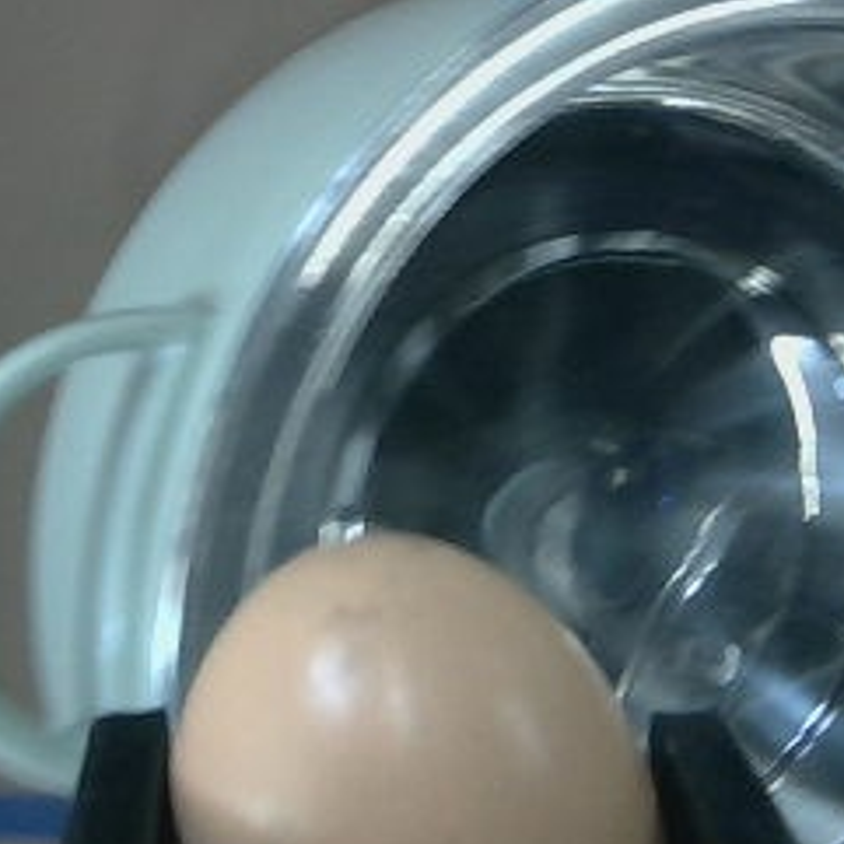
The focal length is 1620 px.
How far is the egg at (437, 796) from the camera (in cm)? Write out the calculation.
Real size ≈ 4.2 cm
Edges: (173, 796), (649, 796)
Apparent size = 649 − 173 = 476 px
Distance = focal length × real size ÷ apparent size = 1620 × 4.2 ÷ 476 = 14.3 cm
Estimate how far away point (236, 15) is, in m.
0.375
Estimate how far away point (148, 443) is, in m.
0.275
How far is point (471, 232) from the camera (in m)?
0.340
